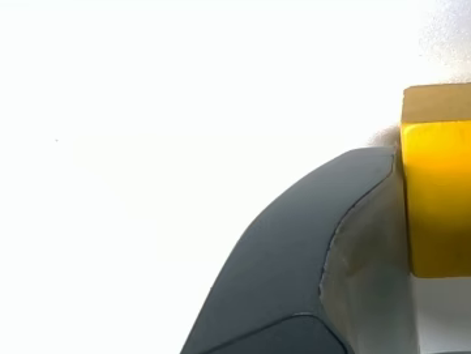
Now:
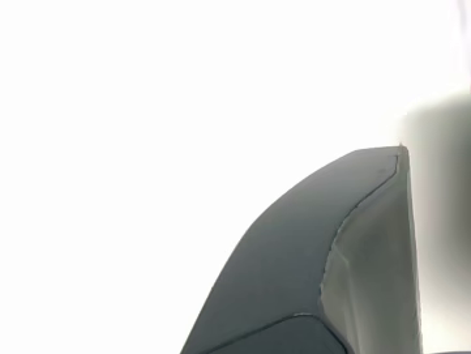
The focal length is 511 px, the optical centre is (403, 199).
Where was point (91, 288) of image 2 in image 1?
out of view
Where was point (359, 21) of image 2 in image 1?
out of view
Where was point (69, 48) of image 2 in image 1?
out of view
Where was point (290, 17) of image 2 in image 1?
out of view
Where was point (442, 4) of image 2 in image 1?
out of view
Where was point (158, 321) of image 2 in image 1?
out of view
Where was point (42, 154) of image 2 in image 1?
out of view
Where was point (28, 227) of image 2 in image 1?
out of view
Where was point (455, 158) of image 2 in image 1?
out of view
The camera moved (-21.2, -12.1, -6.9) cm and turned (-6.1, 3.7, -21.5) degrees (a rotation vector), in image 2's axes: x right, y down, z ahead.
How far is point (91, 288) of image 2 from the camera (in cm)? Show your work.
Same point in image 1: out of view, so can't triangulate
Depth by eye: about 25.3 cm
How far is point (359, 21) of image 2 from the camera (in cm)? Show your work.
Same point in image 1: out of view, so can't triangulate
Depth by eye: about 17.6 cm
